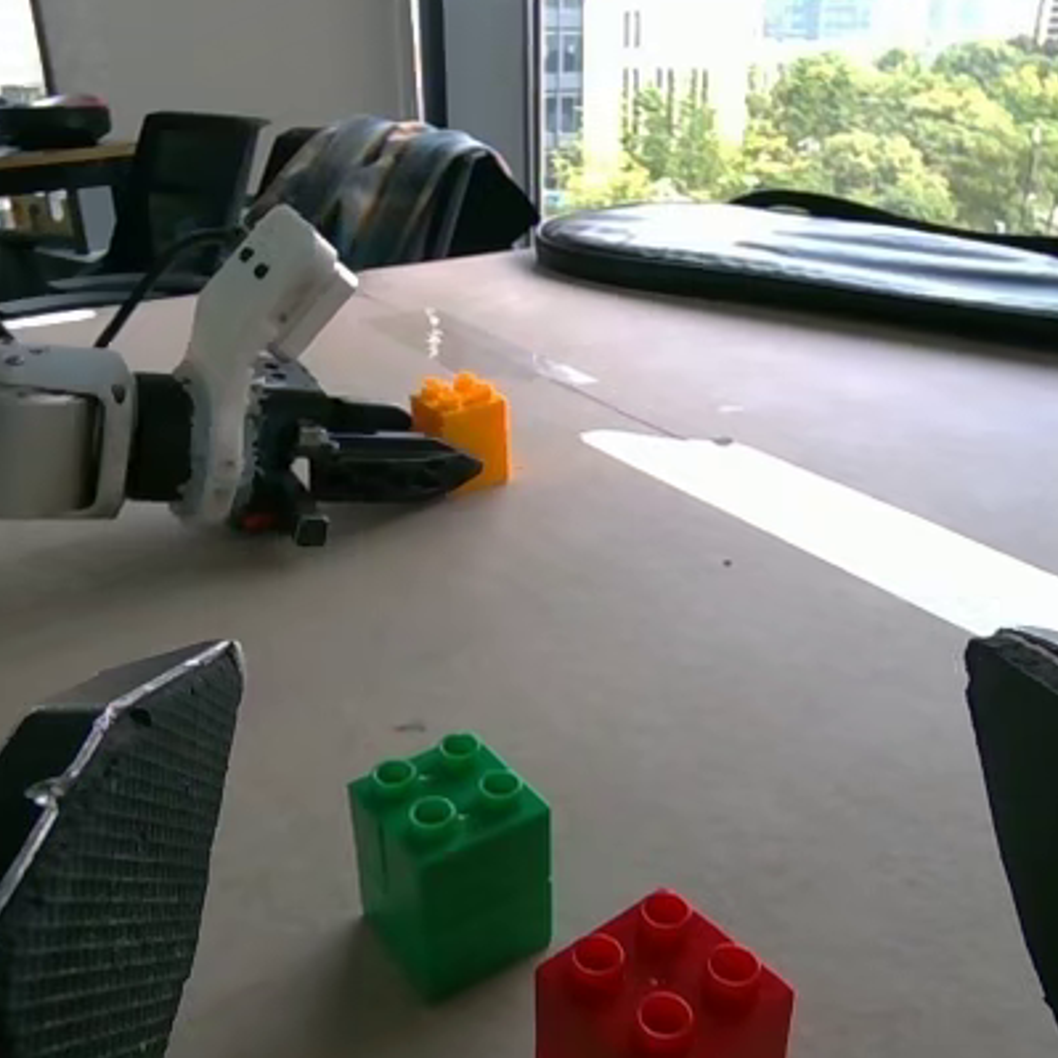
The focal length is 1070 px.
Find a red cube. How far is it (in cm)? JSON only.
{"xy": [666, 1024], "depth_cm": 16.8}
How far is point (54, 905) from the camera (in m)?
0.066
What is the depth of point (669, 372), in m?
0.587
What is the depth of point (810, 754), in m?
0.284
